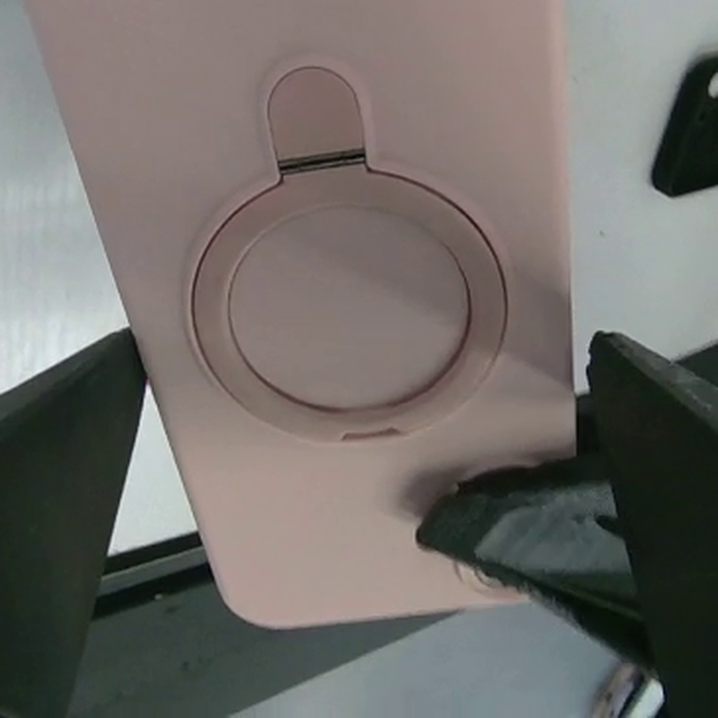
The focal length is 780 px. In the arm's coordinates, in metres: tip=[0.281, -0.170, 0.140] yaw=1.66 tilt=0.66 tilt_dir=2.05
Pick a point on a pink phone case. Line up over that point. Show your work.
Pink phone case: pixel (313, 109)
Where the gripper would land: (367, 347)
Offset right in the picture ≈ -0.006 m
Offset up in the picture ≈ 0.050 m
Picture right, in the arm's axes = (cos(yaw), sin(yaw)) = (cos(1.66), sin(1.66)) = (-0.089, 0.996)
Picture up, in the arm's axes = (-sin(yaw), cos(yaw)) = (-0.996, -0.089)
Move = offset right × picture right + offset up × picture up = -0.006 × (-0.089, 0.996) + 0.050 × (-0.996, -0.089) = (-0.049, -0.010) m
New position = tip + move = (0.281, -0.170) + (-0.049, -0.010) = (0.232, -0.180) m
Length of the move = √((-0.049)² + (-0.010)²) = 0.050 m
Lined up before the move (within 0.02 m)? 0.050 ≥ 0.02, so no
